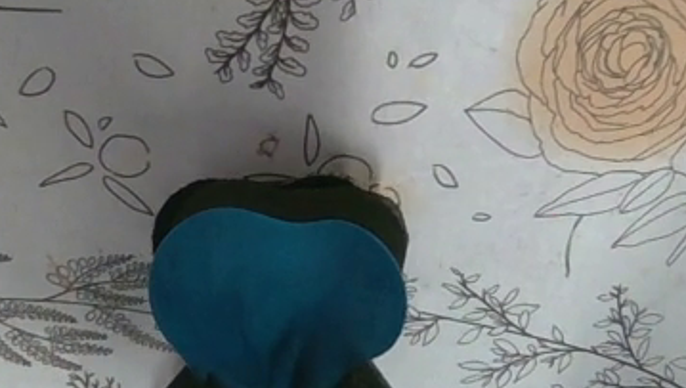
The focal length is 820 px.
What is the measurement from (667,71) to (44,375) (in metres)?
0.12

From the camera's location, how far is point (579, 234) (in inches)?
5.95

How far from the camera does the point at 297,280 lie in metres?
0.11

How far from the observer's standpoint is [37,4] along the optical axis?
12.0 centimetres

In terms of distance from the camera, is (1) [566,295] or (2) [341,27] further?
(1) [566,295]

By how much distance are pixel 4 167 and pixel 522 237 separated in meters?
0.09

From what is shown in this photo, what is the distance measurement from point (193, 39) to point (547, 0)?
0.06 meters

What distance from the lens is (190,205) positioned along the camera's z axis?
121 mm

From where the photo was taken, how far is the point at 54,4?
0.395 feet

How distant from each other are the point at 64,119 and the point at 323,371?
0.187 feet

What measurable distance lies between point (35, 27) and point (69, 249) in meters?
0.04

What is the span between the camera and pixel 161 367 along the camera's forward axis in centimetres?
15.3

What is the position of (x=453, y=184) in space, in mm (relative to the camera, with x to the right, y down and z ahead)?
(19, -1, 143)

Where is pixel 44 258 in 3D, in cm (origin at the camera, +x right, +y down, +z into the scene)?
(-5.2, 1.1, 13.9)

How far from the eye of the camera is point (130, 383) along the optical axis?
153 mm

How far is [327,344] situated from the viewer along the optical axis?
115mm

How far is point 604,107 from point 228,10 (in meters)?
0.06

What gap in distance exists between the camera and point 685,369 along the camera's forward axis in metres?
0.17

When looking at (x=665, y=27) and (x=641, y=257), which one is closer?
(x=665, y=27)

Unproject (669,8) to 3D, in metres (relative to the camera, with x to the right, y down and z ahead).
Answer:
(0.051, -0.029, 0.134)
